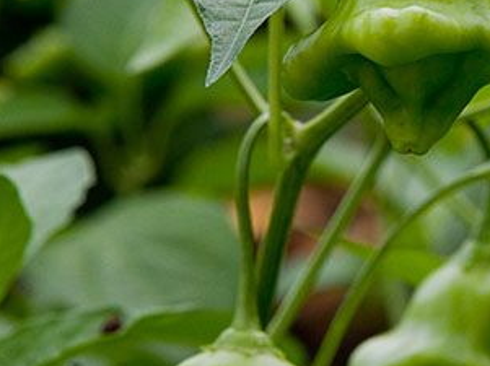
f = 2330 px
Input: Find the true width of the plant stem near (x=292, y=192). Give it in centimeters. Digits only.
Output: 0.5
Input: Ignore everything else; how wide is the pepper stem near (x=246, y=230)? Give it in centimeters. Digits only.
Output: 0.3
Input: Give me the depth of the plant stem near (x=292, y=192). Give it in centimeters. Digits only.
Output: 52.0
Input: So how far away from us is the green pepper near (x=420, y=36) in this picture? Give it in centimeters. Digits only.
Output: 44.1
